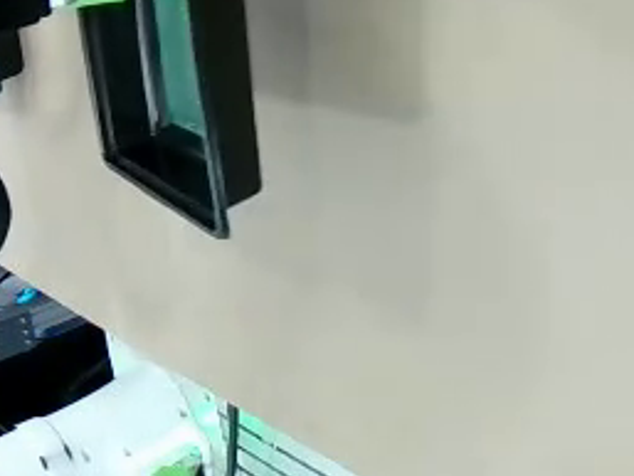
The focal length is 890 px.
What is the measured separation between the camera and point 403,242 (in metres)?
0.42

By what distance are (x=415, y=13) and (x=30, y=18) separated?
0.599 feet

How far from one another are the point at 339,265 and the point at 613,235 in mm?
173

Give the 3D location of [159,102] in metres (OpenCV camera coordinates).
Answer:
(-0.085, -0.072, 0.465)

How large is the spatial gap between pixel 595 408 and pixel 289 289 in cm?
20.6

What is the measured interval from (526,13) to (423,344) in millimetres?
178

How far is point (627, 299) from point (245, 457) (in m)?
0.65

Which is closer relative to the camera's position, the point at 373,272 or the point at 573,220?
the point at 573,220

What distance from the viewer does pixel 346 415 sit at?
0.51m

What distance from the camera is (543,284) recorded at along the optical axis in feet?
1.20

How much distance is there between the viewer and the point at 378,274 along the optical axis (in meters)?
0.45

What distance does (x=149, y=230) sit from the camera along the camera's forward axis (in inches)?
24.62

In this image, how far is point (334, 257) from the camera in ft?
1.54

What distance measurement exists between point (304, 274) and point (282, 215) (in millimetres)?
35

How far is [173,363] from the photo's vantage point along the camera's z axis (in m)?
0.66

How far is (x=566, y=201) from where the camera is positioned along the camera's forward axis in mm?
343

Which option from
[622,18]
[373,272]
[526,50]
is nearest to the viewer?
[622,18]

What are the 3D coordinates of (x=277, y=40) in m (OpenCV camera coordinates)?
(-0.022, -0.103, 0.453)

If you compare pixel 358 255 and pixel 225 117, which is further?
pixel 358 255

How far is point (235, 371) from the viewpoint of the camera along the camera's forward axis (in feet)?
1.93

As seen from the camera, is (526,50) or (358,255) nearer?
(526,50)

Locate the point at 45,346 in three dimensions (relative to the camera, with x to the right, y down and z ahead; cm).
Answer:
(-86.1, 33.7, 268.9)

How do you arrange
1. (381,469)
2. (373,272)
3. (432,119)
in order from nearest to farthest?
(432,119)
(373,272)
(381,469)
